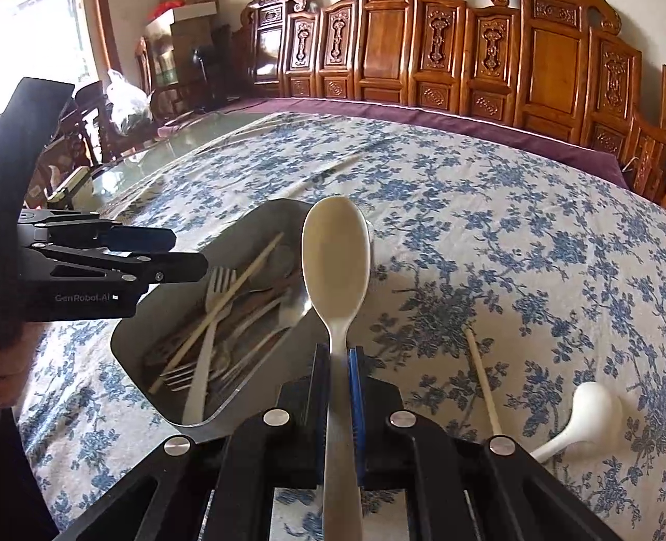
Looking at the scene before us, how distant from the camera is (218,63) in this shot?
1529 millimetres

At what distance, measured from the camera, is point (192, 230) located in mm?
378

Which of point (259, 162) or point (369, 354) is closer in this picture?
point (369, 354)

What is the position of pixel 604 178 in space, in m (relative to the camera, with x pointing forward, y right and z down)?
(0.634, 0.770, -0.269)

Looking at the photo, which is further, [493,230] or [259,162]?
[259,162]

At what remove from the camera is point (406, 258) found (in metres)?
0.299

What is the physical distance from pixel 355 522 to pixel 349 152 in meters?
0.515

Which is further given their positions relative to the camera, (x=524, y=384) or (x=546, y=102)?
(x=546, y=102)

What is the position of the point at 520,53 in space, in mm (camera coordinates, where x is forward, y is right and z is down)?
(803, 669, -789)

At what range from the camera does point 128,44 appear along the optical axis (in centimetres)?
137.4

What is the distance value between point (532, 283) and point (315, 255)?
0.740 feet

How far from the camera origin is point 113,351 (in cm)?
18.0

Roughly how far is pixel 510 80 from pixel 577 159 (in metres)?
0.401

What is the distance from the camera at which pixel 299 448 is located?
0.070m

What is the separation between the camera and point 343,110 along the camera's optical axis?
3.715ft

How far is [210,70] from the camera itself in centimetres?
146.0

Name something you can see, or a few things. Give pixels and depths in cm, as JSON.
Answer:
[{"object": "cream plastic spoon", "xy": [336, 260], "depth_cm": 14.5}, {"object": "single chopstick", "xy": [482, 374], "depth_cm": 19.8}, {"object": "white ladle spoon", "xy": [590, 415], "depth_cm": 13.9}]

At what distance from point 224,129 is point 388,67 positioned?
2.678 feet
